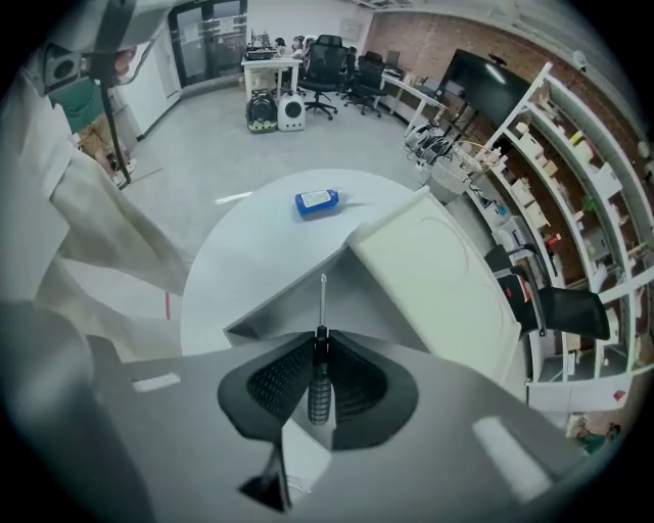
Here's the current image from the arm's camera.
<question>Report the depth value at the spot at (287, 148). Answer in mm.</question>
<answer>Depth: 1373 millimetres.</answer>
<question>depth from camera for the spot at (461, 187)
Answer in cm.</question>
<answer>Somewhere near 104.1 centimetres.</answer>
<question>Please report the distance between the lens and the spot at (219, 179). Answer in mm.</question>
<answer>Its depth is about 1086 millimetres.</answer>
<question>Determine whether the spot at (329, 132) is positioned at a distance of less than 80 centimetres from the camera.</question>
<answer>No.</answer>
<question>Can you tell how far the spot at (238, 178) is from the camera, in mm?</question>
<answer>It's 1122 millimetres away.</answer>
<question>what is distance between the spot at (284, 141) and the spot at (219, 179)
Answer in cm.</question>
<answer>Around 81.3 centimetres, point to point.</answer>
